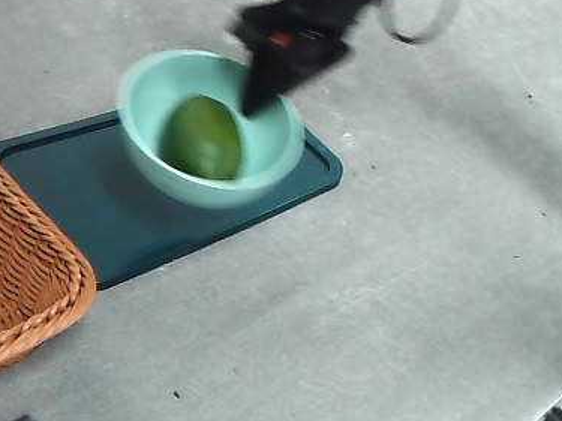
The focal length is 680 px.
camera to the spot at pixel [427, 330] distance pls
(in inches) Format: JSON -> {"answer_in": 19.8}
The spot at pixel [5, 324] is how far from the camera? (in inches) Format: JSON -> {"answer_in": 17.0}
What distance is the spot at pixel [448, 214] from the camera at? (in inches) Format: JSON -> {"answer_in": 23.7}
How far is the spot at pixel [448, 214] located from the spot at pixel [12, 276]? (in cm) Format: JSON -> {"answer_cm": 36.2}
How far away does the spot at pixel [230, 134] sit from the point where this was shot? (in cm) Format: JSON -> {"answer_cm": 52.5}
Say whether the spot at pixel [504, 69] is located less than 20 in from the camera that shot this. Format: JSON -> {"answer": false}
